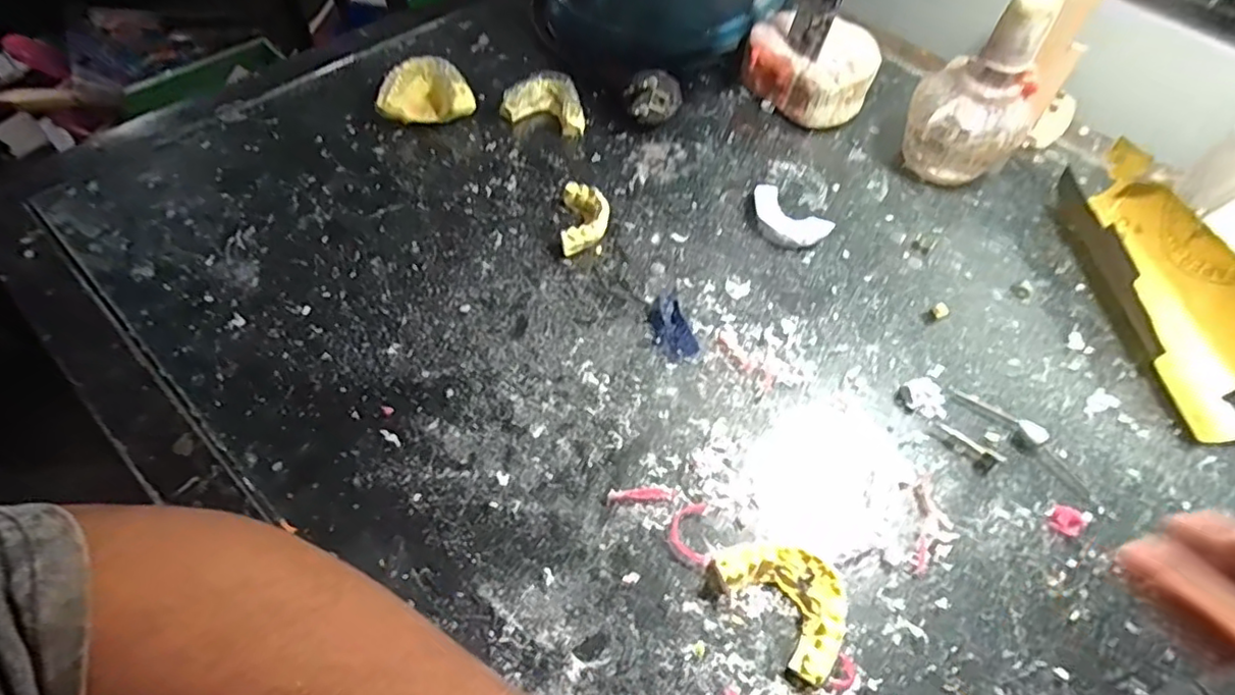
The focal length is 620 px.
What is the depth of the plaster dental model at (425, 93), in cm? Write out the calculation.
Opposite edges: (375, 99), (476, 99)
Real size ≈ 7.2 cm
Size in pixels = 476 - 375 = 101 px
Distance = focal length · real size / size in pixels = 620 · 7.2 / 101 = 44.2 cm
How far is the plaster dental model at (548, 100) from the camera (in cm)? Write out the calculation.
Opposite edges: (500, 109), (583, 110)
Real size ≈ 6.1 cm
Size in pixels = √((583 - 500)² + (110 - 109)²) = 83 px
Distance = focal length · real size / size in pixels = 620 · 6.1 / 83 = 45.6 cm
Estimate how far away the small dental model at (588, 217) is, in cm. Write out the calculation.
Opposite edges: (573, 181), (570, 257)
Real size ≈ 4.8 cm
Size in pixels = √((573 - 570)² + (257 - 181)²) = 76 px
Distance = focal length · real size / size in pixels = 620 · 4.8 / 76 = 39.2 cm
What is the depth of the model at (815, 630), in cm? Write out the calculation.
Opposite edges: (720, 551), (830, 677)
Real size ≈ 7.4 cm
Size in pixels = √((830 - 720)² + (677 - 551)²) = 167 px
Distance = focal length · real size / size in pixels = 620 · 7.4 / 167 = 27.5 cm
